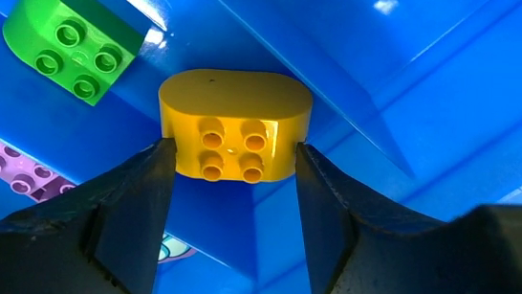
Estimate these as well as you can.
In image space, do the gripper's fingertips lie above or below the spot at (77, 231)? The gripper's fingertips appear above the spot at (77, 231) in the image.
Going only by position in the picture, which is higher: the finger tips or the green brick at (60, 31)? In the picture, the green brick at (60, 31) appears higher than the finger tips.
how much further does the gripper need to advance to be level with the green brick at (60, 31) 2.6 centimeters in the pointing direction.
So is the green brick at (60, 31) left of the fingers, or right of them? I'd say left.
